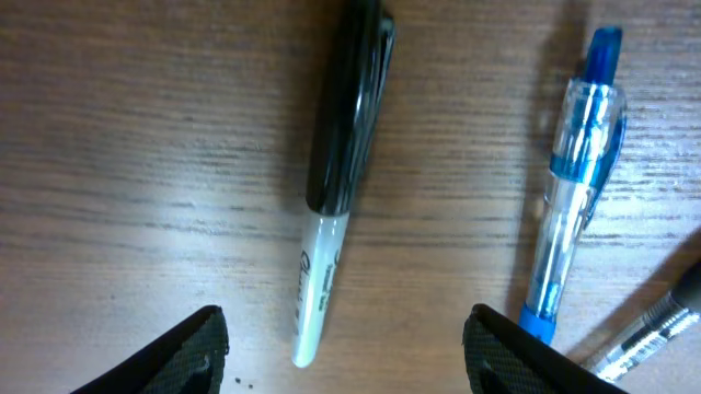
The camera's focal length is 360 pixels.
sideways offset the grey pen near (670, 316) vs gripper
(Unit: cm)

right by 11.0 cm

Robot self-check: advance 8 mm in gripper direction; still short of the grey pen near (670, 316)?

yes

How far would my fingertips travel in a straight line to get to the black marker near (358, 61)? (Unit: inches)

about 2.6 in

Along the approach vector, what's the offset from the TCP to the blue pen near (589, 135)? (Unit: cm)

about 0.7 cm

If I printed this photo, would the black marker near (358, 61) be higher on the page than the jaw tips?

yes

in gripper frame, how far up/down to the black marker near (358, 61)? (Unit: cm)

up by 6.5 cm

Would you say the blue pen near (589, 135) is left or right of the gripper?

right

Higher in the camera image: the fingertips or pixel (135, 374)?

the fingertips

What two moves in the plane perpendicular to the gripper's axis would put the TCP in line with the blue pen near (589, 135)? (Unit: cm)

right by 5.5 cm, up by 5.0 cm

